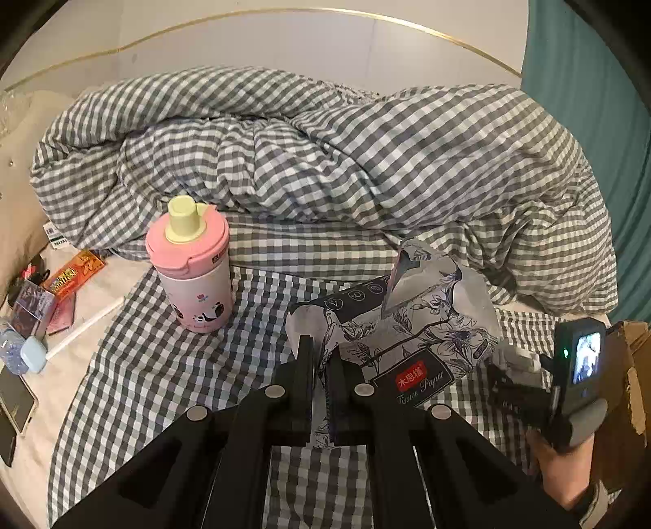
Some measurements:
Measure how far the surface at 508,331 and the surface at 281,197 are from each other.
about 15.6 inches
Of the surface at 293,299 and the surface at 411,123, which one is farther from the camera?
the surface at 293,299
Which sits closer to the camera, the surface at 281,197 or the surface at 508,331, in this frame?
the surface at 281,197
